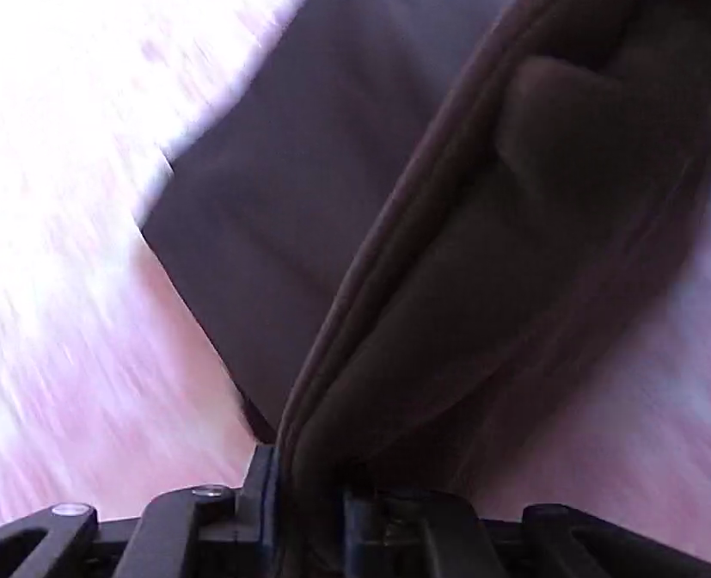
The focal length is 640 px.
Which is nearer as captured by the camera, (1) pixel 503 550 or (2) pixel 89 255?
(1) pixel 503 550

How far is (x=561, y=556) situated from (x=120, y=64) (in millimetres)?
470

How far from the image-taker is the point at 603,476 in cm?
25.4

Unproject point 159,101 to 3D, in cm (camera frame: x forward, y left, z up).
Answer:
(41.9, 13.5, 13.1)

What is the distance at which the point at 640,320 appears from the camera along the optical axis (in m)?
0.257

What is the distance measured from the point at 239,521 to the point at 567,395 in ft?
0.642

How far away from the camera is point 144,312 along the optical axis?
403 mm

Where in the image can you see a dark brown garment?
(564, 190)

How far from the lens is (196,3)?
1.368 feet

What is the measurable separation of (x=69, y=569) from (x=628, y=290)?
0.241m

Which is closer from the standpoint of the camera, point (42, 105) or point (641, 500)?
point (641, 500)

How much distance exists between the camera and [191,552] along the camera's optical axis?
8.3 centimetres

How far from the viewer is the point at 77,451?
0.424 meters

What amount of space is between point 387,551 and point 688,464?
0.211 meters

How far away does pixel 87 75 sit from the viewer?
0.464 m

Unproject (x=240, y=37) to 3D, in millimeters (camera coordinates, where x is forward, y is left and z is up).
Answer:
(393, 73, 165)

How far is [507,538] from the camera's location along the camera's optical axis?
9.1 cm
